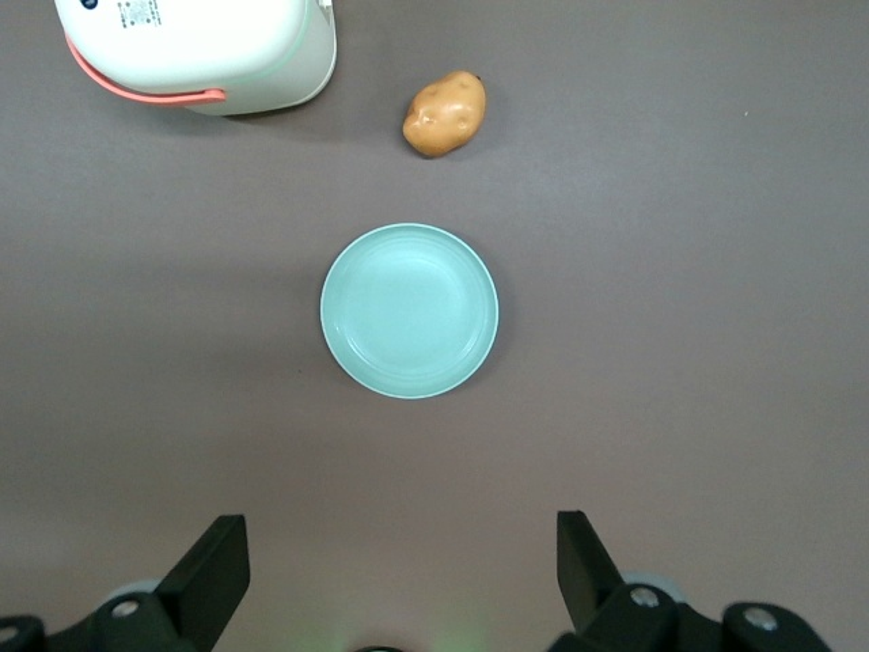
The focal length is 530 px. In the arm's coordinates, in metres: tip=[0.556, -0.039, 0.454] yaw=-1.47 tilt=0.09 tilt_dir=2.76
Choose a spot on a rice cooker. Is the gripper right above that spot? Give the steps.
Rice cooker: pixel (215, 57)
Where the gripper would land: (449, 292)
Gap right in the image ~ -0.176 m
Gap up in the image ~ 0.211 m
Image right, in the arm's axes = (cos(yaw), sin(yaw)) = (cos(-1.47), sin(-1.47)) = (0.101, -0.995)
Image up, in the arm's axes = (-sin(yaw), cos(yaw)) = (0.995, 0.101)
Move = gap right * image right + gap up * image up = -0.176 * (0.101, -0.995) + 0.211 * (0.995, 0.101) = (0.192, 0.196) m
Goal = tip + move = (0.556, -0.039) + (0.192, 0.196) = (0.748, 0.157) m
Length of the move = sqrt(0.192**2 + 0.196**2) = 0.274 m
Lined up (within 0.02 m)? 0.274 >= 0.02, so no
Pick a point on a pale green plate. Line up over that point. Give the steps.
Pale green plate: pixel (409, 304)
Where the gripper would land: (449, 292)
Gap right in the image ~ -0.047 m
Gap up in the image ~ -0.013 m
Image right, in the arm's axes = (cos(yaw), sin(yaw)) = (cos(-1.47), sin(-1.47)) = (0.101, -0.995)
Image up, in the arm's axes = (-sin(yaw), cos(yaw)) = (0.995, 0.101)
Move = gap right * image right + gap up * image up = -0.047 * (0.101, -0.995) + (-0.013) * (0.995, 0.101) = (-0.018, 0.045) m
Goal = tip + move = (0.556, -0.039) + (-0.018, 0.045) = (0.538, 0.006) m
Length of the move = sqrt((-0.018)**2 + 0.045**2) = 0.048 m
Already lined up (within 0.02 m)? 0.048 >= 0.02, so no
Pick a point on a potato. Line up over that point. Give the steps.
Potato: pixel (444, 114)
Where the gripper would land: (449, 292)
Gap right in the image ~ -0.001 m
Gap up in the image ~ 0.183 m
Image right, in the arm's axes = (cos(yaw), sin(yaw)) = (cos(-1.47), sin(-1.47)) = (0.101, -0.995)
Image up, in the arm's axes = (-sin(yaw), cos(yaw)) = (0.995, 0.101)
Move = gap right * image right + gap up * image up = -0.001 * (0.101, -0.995) + 0.183 * (0.995, 0.101) = (0.182, 0.019) m
Goal = tip + move = (0.556, -0.039) + (0.182, 0.019) = (0.738, -0.020) m
Length of the move = sqrt(0.182**2 + 0.019**2) = 0.183 m
Already lined up (within 0.02 m)? 0.183 >= 0.02, so no
